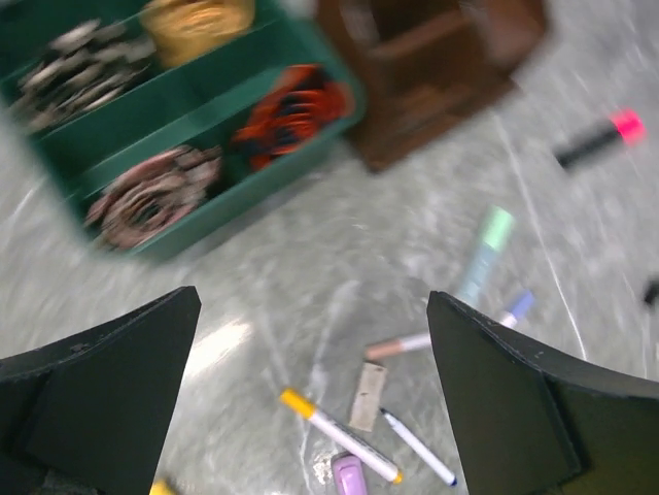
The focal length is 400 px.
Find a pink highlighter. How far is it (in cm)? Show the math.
Location: (346, 468)
Edge pixels: (335, 479), (362, 473)
Apparent size = √((362 − 335)² + (479 − 473)²) = 28 px
Physical size ≈ 2.3 cm
Depth = focal length × physical size / apparent size = 400 × 2.3 / 28 = 32.9 cm
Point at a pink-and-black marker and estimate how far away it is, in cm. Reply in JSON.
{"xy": [623, 128], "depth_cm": 43.5}
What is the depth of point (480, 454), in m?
0.097
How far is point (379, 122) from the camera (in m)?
0.340
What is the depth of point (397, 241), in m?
0.391
